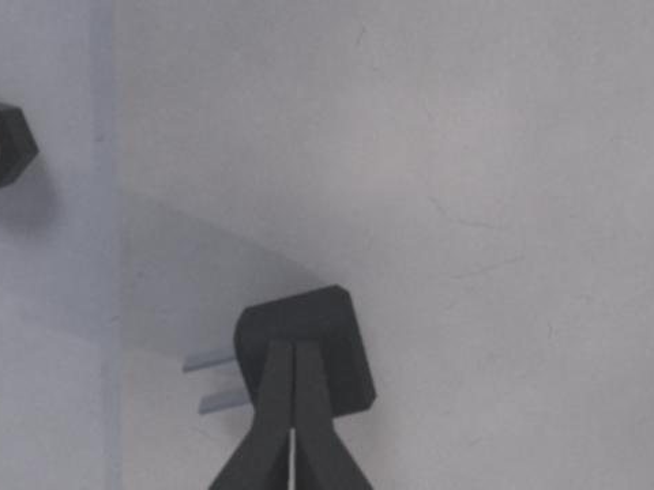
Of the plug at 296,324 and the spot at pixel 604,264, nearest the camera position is the plug at 296,324.
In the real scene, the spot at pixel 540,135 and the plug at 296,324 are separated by 3.0 inches, point to point.
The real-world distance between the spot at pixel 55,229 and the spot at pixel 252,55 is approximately 2.7 inches.
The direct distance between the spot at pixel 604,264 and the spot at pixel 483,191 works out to 1.6 inches.
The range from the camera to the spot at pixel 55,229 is 5.6 inches.
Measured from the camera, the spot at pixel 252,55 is 5.1 inches away.
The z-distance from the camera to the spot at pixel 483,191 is 5.6 inches.
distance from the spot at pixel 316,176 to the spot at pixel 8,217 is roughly 3.1 inches
